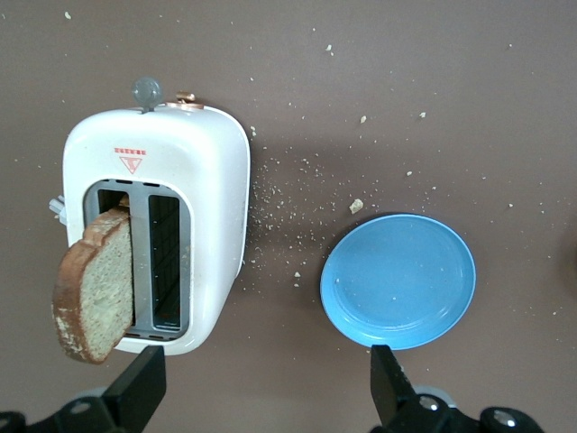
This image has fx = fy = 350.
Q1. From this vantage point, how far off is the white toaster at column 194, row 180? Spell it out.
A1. Two hundred seventy millimetres

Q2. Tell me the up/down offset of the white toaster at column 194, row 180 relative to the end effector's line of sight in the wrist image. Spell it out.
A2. Up by eighty-three millimetres

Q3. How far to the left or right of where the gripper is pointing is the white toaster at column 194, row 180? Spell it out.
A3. Left by sixty-five millimetres

